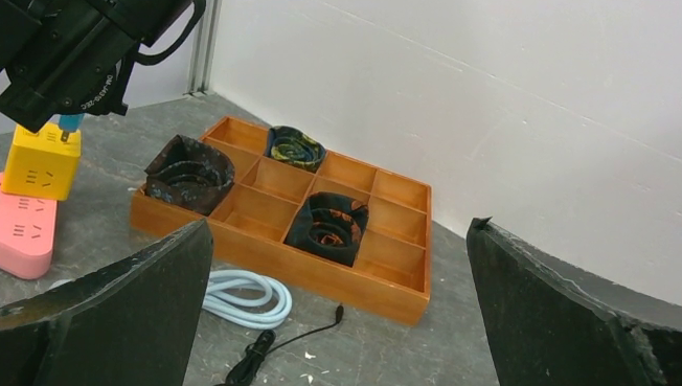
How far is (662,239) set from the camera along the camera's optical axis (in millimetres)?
590

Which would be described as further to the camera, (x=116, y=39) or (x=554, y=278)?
(x=116, y=39)

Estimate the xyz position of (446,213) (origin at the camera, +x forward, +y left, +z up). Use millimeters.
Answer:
(739, -172, -34)

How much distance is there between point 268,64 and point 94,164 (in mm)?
366

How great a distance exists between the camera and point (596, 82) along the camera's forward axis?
0.574 metres

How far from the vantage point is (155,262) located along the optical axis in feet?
0.349

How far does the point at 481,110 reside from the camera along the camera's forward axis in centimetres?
66.0

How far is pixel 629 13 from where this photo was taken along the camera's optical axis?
53.4 centimetres

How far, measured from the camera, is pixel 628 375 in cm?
6.7

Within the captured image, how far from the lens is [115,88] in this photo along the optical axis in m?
0.364

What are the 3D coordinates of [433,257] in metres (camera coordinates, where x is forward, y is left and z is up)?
(0.640, -0.131, -0.091)

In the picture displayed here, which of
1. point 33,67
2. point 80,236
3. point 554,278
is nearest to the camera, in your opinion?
point 554,278

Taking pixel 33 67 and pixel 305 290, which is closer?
pixel 33 67

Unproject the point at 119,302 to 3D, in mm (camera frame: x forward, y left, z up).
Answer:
(90, 44, -22)

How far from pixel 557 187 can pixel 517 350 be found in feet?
1.948

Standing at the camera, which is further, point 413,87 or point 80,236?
point 413,87

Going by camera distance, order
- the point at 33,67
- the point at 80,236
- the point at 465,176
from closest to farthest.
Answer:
the point at 33,67, the point at 80,236, the point at 465,176

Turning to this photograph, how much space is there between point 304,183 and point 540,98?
34.7cm

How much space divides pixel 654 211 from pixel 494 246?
23.18 inches

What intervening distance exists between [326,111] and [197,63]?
0.303 m

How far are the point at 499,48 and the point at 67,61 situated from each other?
1.771 feet

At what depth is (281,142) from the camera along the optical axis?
684mm

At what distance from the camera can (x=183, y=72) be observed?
89.4 centimetres
